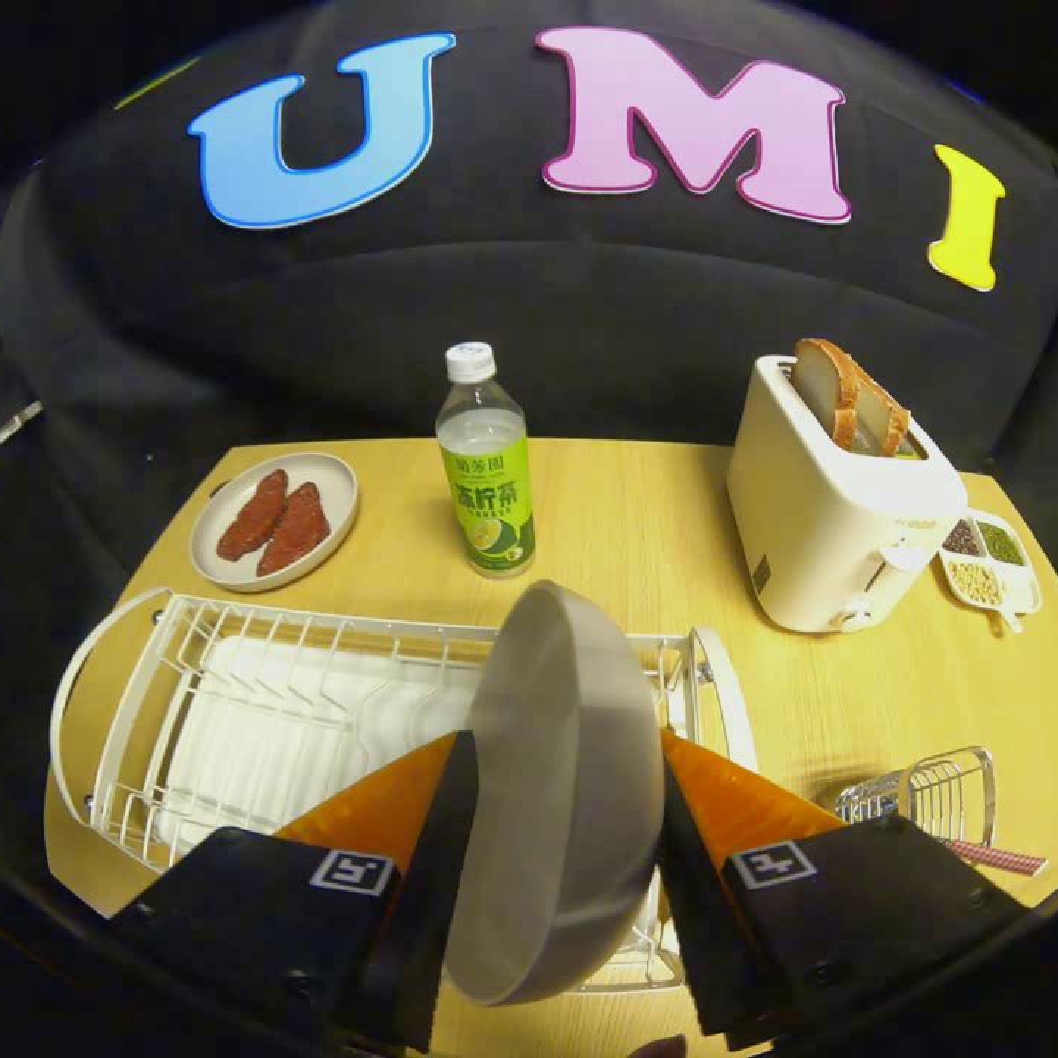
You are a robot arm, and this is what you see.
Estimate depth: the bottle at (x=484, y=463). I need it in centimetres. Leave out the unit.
30.1
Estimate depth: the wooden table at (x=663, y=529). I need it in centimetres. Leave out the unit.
42.1
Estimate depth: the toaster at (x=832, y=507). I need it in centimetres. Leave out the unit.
25.3
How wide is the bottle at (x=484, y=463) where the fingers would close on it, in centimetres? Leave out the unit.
5.7
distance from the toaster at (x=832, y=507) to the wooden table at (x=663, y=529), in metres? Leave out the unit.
0.181
